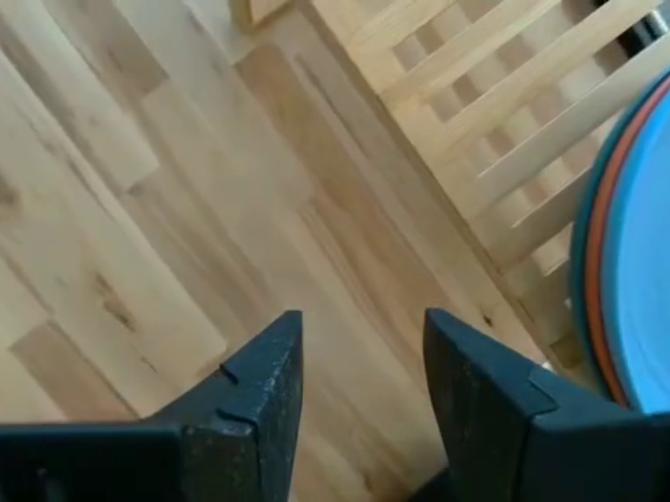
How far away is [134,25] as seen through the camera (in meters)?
0.339

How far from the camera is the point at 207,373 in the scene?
1.158 feet

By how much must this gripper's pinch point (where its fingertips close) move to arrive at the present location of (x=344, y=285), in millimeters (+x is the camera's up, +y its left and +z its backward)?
(-8, 1, -255)

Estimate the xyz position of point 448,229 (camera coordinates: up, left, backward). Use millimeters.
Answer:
(18, -93, -373)

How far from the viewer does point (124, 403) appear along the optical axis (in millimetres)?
346

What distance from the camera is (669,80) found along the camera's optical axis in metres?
0.163

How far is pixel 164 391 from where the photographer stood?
0.349 metres

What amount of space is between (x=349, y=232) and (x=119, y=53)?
22.3cm

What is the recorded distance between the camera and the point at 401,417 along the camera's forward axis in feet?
1.222

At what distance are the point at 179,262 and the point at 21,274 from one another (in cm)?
11.8

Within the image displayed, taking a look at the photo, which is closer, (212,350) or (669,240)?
(669,240)

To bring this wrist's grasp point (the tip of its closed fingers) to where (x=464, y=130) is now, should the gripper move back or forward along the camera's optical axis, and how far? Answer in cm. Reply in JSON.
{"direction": "forward", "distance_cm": 8.8}

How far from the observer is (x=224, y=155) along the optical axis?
35.0 centimetres

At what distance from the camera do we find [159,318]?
0.348 m

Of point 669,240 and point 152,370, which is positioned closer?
point 669,240

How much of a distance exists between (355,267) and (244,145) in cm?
12.9

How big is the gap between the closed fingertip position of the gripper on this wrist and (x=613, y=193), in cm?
10.8

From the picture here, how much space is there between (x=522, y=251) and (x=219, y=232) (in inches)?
9.00

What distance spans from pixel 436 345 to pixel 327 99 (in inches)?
11.76

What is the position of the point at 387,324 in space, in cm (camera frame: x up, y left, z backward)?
(-6.0, -4.2, -36.9)

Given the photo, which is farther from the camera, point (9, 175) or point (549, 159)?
point (9, 175)

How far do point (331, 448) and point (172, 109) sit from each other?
29.7cm

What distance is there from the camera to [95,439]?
3.4cm

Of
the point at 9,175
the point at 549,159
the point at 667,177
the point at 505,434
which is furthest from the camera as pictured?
the point at 9,175

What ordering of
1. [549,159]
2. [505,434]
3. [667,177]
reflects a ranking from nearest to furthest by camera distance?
[505,434] → [667,177] → [549,159]

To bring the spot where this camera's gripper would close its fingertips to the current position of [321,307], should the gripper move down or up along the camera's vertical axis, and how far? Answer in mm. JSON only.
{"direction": "down", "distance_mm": 26}

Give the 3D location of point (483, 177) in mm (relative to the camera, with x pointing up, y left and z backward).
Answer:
(32, -65, -199)
